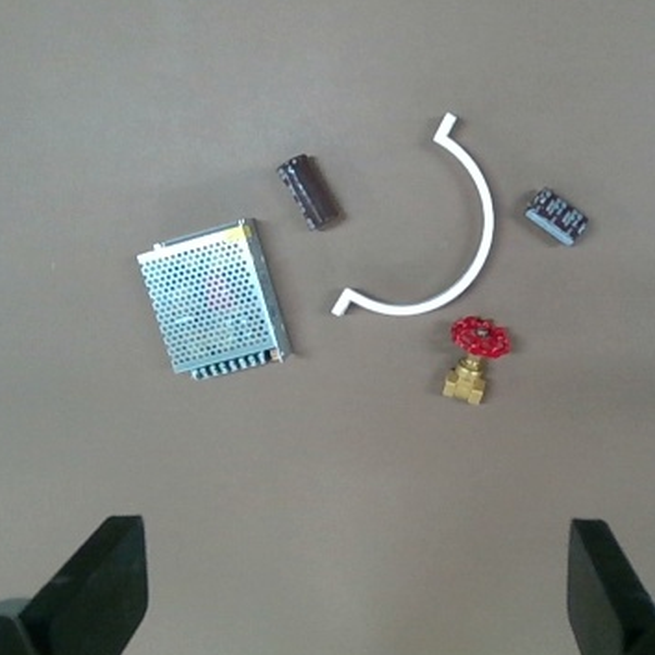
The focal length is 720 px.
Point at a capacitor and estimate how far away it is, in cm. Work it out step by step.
Pixel: (309, 193)
Endpoints: (291, 157), (328, 224)
Apparent size = sqrt((328 - 291)^2 + (224 - 157)^2) = 77 px
True size: about 6.5 cm
Depth = focal length * true size / apparent size = 720 * 6.5 / 77 = 60.8 cm
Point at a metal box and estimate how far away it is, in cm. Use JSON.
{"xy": [213, 298], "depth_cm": 62.3}
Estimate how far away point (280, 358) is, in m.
0.628
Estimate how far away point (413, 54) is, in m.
0.613
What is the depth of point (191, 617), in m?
0.708
